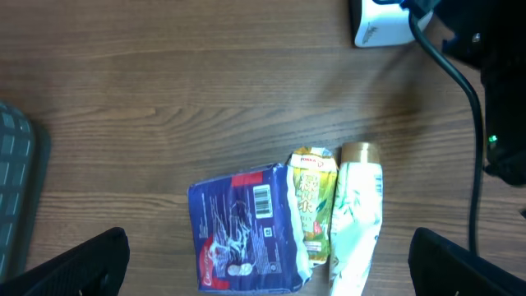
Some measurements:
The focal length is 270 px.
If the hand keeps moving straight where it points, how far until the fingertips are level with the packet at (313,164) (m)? 0.214
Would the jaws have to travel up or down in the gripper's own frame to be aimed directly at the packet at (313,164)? down
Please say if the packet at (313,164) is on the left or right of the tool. right
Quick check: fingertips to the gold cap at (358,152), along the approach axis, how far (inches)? 8.5
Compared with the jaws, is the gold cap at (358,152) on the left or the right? right
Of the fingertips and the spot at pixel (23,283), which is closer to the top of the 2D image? the fingertips
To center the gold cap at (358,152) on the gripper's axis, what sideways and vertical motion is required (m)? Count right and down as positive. 0.114, 0.073
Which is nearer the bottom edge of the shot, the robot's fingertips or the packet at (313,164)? the robot's fingertips
